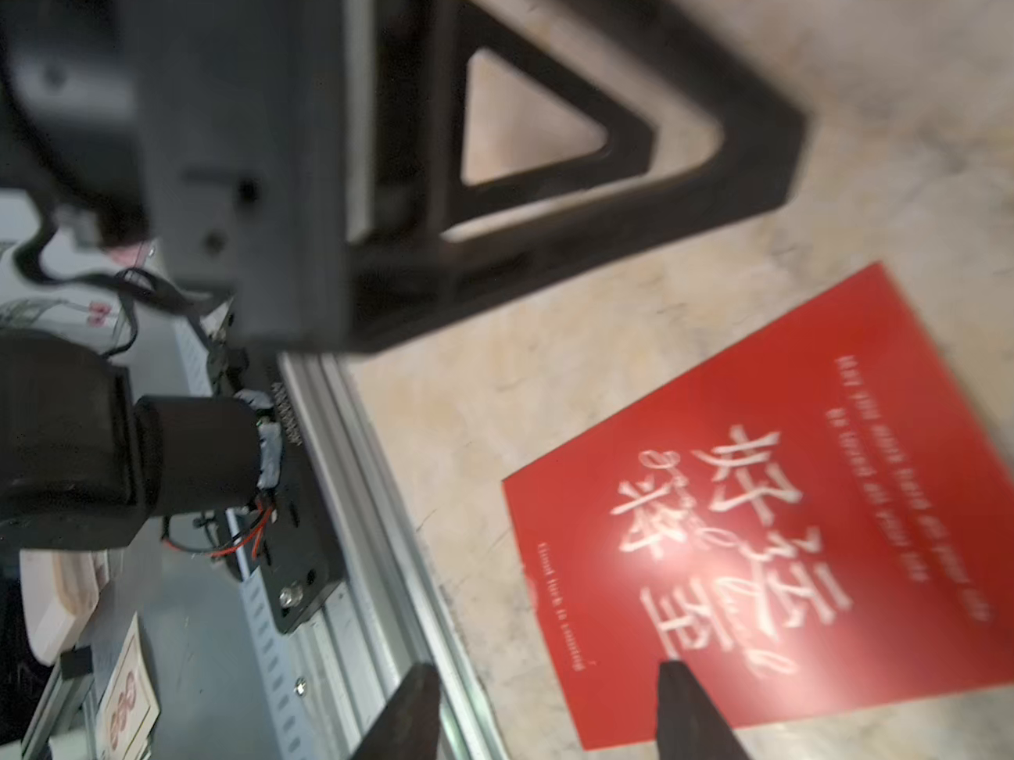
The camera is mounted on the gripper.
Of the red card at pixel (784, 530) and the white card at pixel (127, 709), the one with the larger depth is the white card.
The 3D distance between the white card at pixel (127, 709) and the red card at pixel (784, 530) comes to 59.1 centimeters.
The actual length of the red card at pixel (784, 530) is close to 14.2 centimeters.
